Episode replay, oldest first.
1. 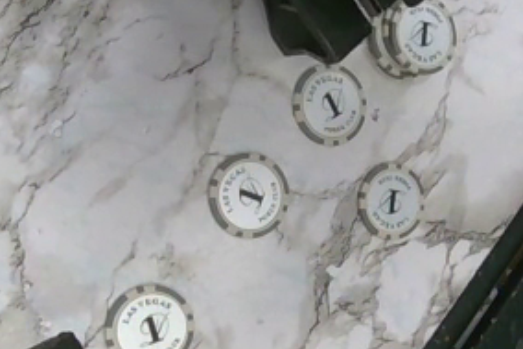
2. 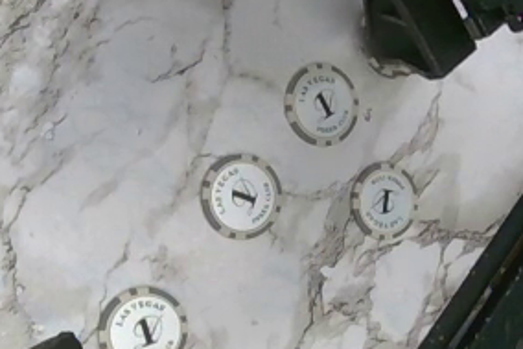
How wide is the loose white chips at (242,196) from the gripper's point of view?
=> It measures about 1.5 inches.
